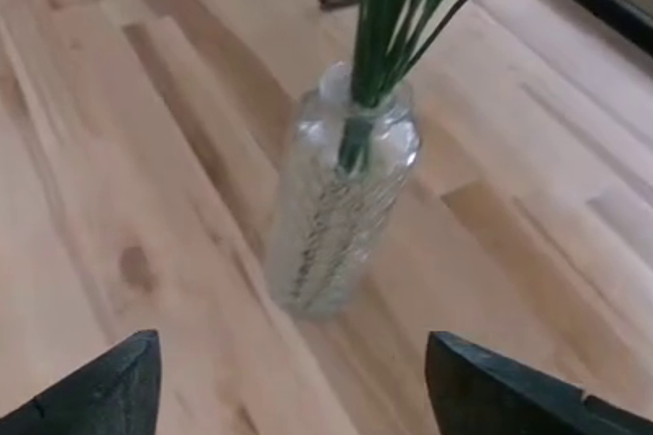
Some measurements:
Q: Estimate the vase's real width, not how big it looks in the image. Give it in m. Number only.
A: 0.049
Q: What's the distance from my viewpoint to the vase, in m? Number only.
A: 0.203
